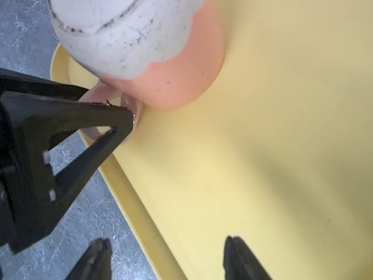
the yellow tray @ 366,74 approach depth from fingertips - 8.2 cm
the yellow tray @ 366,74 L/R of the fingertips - Right
